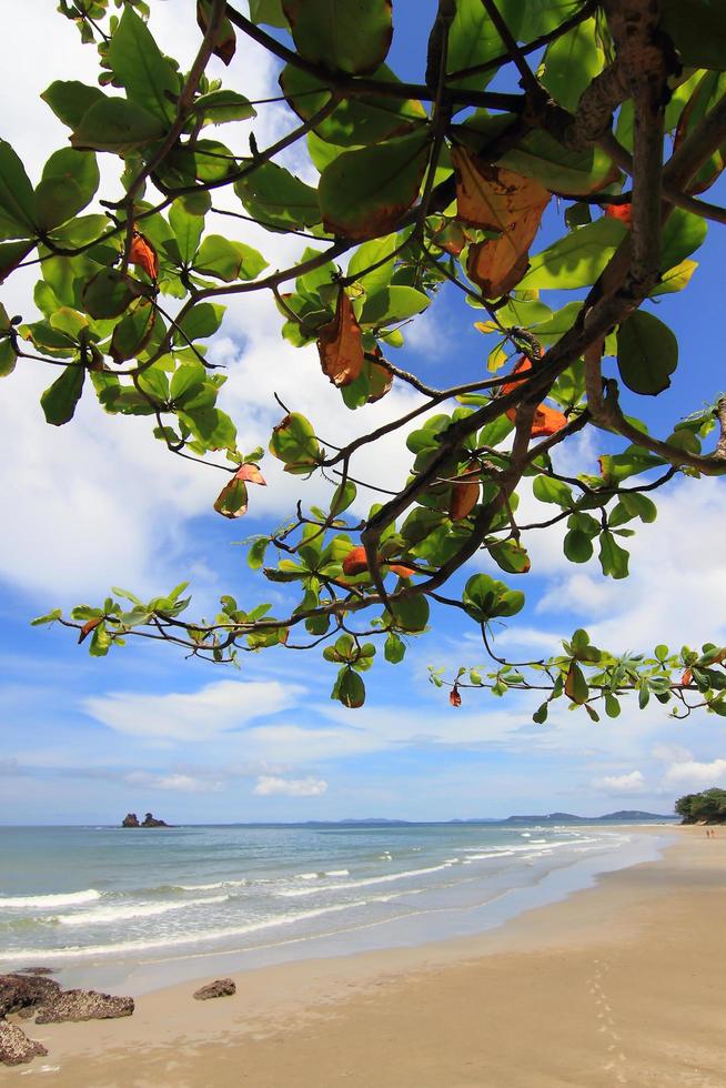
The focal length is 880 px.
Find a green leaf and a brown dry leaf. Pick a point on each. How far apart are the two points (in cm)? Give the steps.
Green leaf: at (349, 113), depth ≈ 129.3 cm
Brown dry leaf: at (497, 214), depth ≈ 132.6 cm
Gap in the image plane ≈ 26.1 cm
Depth gap = 132.6 − 129.3 = 3.3 cm
Distance = √(gap in the image plane² + depth gap²) = √(26.1² + 3.3²) = 26.3 cm
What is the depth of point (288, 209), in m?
1.426
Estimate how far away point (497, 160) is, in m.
1.282
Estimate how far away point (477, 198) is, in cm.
131.6
